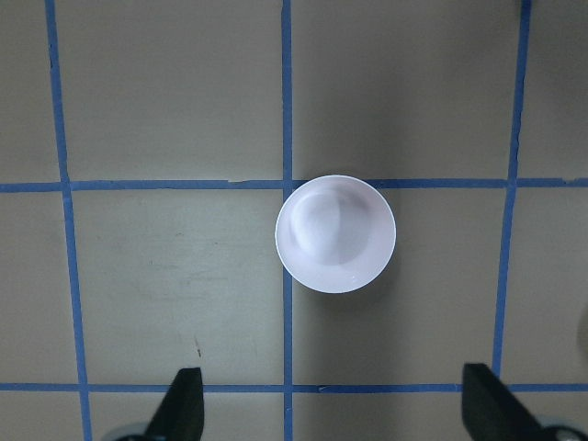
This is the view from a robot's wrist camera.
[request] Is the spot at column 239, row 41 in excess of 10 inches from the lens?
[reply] Yes
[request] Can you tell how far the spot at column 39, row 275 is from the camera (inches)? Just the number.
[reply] 18.7
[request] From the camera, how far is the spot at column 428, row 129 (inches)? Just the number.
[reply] 17.6
